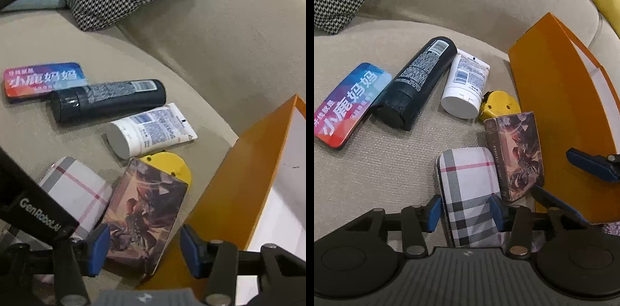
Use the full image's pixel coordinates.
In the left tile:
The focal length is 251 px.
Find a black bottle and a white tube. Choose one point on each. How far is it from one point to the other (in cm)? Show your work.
Black bottle: at (108, 99), depth ≈ 25.8 cm
White tube: at (151, 134), depth ≈ 26.4 cm
Difference in the image plane ≈ 5.9 cm
Depth difference = 26.4 - 25.8 = 0.6 cm
Total distance = √(difference in the image plane² + depth difference²) = √(5.9² + 0.6²) = 5.9 cm
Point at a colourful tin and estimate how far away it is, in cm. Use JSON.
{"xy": [43, 79], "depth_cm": 24.8}
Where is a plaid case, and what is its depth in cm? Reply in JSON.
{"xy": [77, 195], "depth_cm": 19.5}
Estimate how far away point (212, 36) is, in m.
0.368
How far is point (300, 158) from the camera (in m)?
0.304
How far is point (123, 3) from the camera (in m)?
0.334
